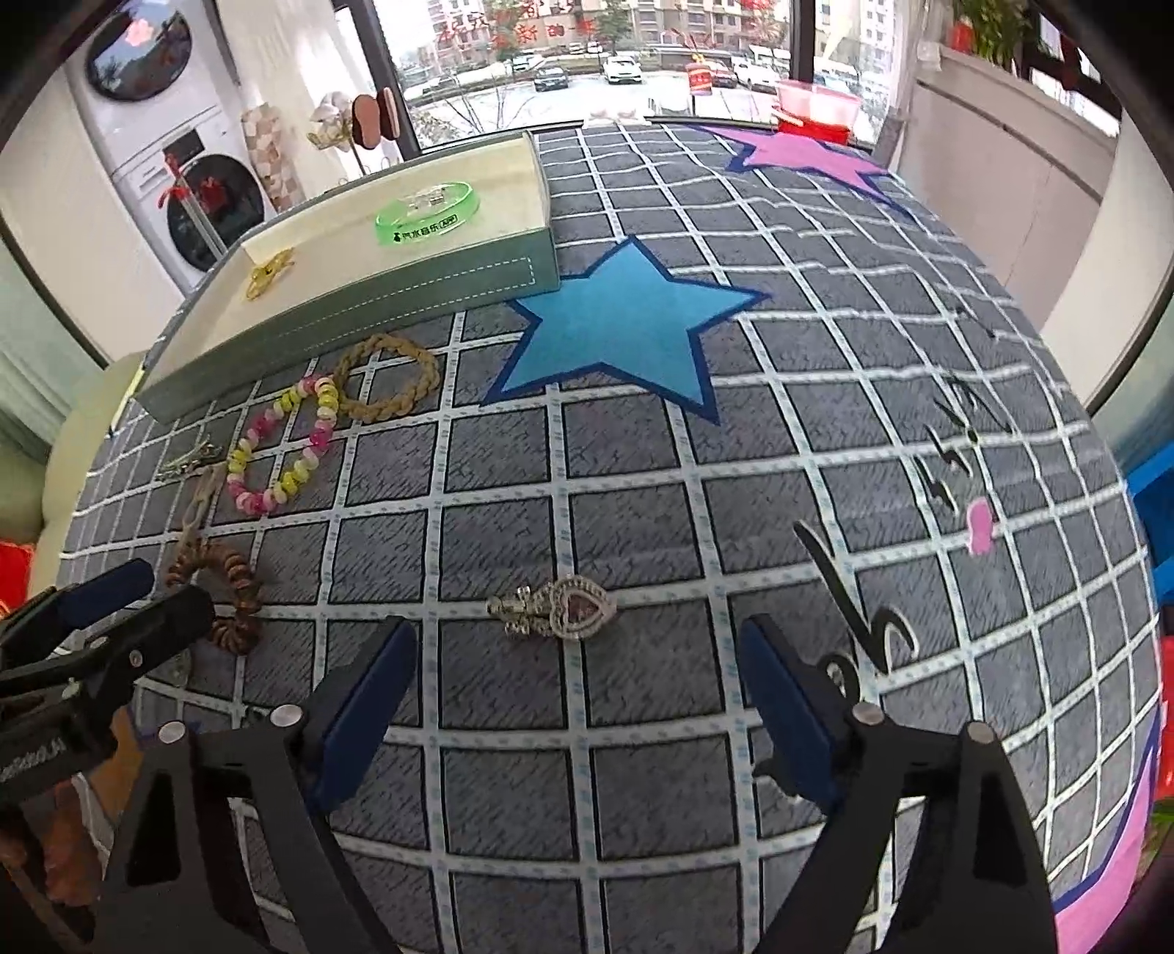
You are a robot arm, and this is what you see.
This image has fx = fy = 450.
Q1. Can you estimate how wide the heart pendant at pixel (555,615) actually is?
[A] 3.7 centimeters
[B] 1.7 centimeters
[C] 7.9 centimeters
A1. [B] 1.7 centimeters

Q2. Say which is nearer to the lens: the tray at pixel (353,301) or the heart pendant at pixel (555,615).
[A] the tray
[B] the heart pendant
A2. [B] the heart pendant

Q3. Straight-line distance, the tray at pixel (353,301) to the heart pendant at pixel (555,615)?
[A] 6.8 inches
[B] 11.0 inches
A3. [A] 6.8 inches

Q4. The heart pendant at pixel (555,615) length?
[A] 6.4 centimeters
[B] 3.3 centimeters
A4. [B] 3.3 centimeters

